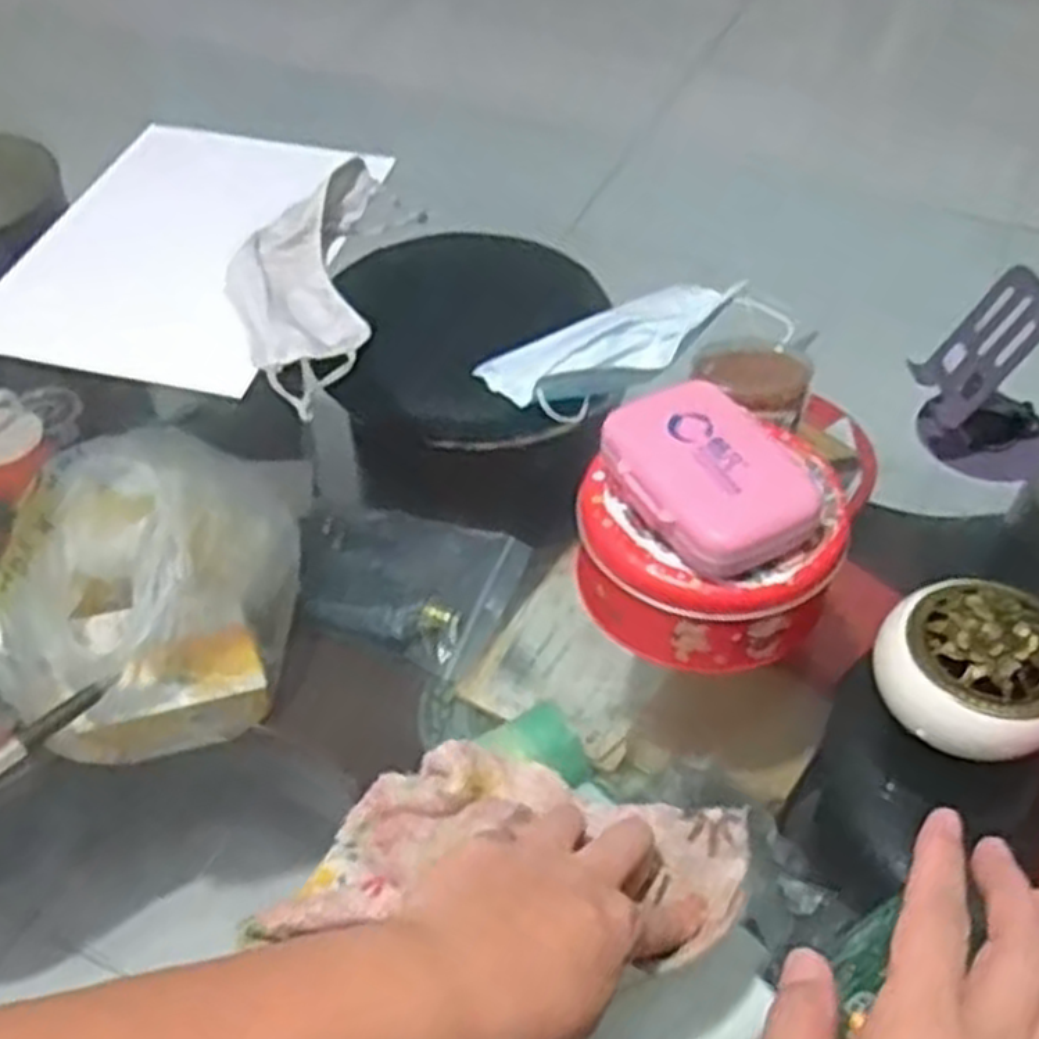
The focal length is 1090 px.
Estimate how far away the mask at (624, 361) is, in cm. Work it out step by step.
Opposite edges: (491, 392), (741, 285)
Real size ≈ 17.1 cm
Apparent size = √((741 - 491)² + (392 - 285)²) = 272 px
Depth = focal length × real size / apparent size = 1090 × 17.1 / 272 = 68.5 cm
